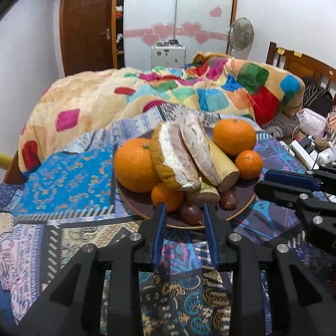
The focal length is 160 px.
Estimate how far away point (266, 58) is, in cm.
126.0
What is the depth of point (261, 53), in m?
1.29
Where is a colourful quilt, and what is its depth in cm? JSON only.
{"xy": [185, 87], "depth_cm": 55.1}
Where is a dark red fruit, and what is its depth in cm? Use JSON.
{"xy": [191, 213], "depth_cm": 15.0}
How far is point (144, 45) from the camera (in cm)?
143.0
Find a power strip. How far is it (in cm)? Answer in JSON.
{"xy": [301, 154], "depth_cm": 53.6}
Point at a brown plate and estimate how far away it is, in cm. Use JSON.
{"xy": [182, 227], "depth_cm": 14.3}
